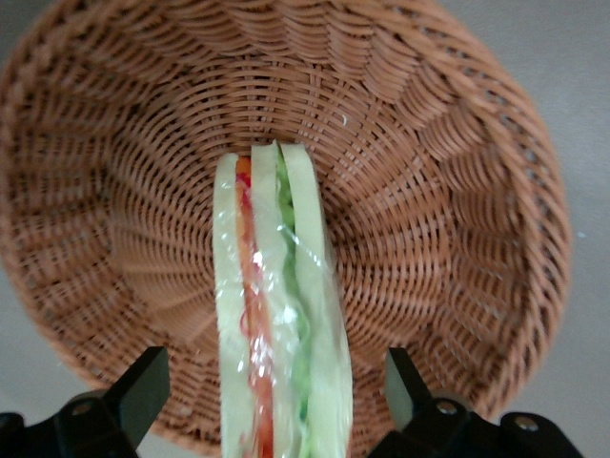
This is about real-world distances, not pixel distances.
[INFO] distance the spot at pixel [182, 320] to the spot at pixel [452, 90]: 222 millimeters.
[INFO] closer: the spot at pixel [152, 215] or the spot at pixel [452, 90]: The spot at pixel [452, 90].
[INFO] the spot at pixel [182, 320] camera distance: 263 millimeters.
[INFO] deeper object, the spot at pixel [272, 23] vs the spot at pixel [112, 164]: The spot at pixel [112, 164].
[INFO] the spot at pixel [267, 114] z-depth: 187 millimeters.
